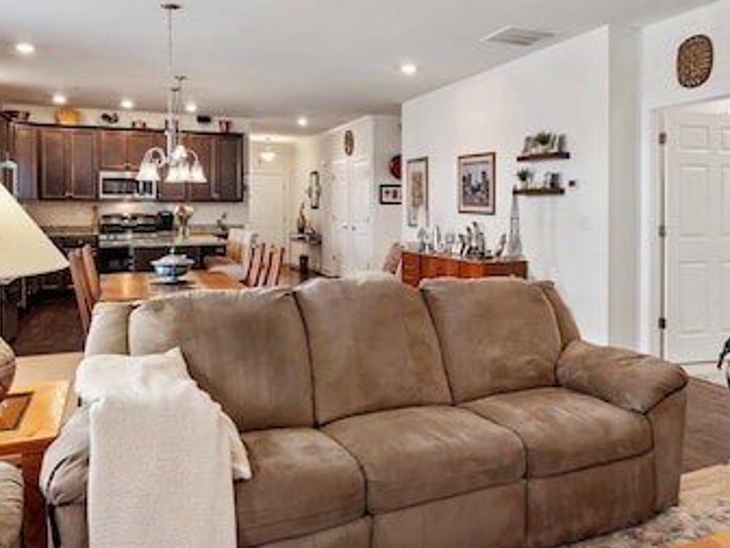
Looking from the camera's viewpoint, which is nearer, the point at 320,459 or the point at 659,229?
the point at 320,459

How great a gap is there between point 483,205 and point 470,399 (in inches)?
168

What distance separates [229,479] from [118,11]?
4.04 m

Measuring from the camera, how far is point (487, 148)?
672 centimetres

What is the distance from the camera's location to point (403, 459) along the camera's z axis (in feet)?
7.14

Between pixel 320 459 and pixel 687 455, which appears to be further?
pixel 687 455

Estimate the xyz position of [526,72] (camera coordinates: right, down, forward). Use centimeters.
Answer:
(155, -192, 597)

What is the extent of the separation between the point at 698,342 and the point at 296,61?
14.6 feet

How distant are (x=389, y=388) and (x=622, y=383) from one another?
95cm

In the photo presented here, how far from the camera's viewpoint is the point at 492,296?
3.02 meters

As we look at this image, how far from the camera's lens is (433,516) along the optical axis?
7.22 feet

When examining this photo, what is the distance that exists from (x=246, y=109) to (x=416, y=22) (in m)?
5.06

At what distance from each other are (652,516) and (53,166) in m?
9.09

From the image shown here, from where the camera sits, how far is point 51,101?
9.18 meters

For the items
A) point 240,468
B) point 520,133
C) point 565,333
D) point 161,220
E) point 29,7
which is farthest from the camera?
point 161,220

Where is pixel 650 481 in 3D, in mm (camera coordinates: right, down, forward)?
(1138, 818, 2540)

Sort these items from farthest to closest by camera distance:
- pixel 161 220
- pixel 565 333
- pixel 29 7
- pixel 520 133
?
pixel 161 220
pixel 520 133
pixel 29 7
pixel 565 333

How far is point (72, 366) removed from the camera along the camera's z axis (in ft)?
18.8

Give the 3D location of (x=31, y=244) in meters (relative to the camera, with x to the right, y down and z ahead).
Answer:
(-0.96, -0.09, 2.02)

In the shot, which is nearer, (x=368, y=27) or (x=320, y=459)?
(x=320, y=459)

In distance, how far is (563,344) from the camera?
3.07 metres

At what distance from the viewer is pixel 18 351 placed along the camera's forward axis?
639cm

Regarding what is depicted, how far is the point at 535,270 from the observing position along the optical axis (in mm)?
5996
